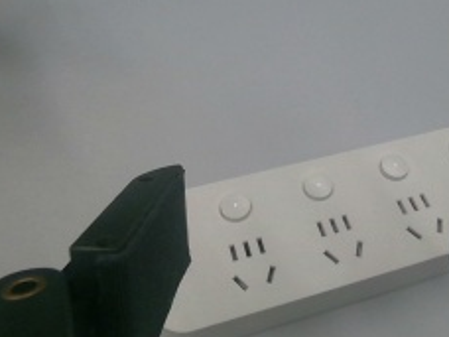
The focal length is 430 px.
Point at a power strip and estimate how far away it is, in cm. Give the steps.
Position in the image: (321, 231)
Opposite edges: (324, 158), (366, 296)
Size in pixels = √((366 - 324)² + (296 - 158)²) = 144 px
Real size ≈ 7.0 cm
Depth = focal length · real size / size in pixels = 430 · 7.0 / 144 = 20.9 cm
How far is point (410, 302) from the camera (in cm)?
21.5
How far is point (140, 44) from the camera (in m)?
0.314
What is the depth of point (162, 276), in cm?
8.3
